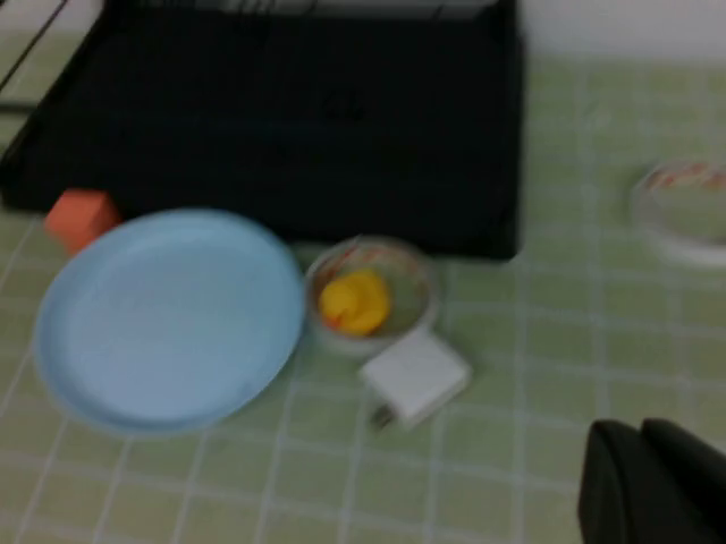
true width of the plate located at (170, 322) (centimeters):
18.4
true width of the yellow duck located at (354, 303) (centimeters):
4.6
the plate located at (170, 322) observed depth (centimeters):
48.7
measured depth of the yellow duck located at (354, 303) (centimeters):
44.3
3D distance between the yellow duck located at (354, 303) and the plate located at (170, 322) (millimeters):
138
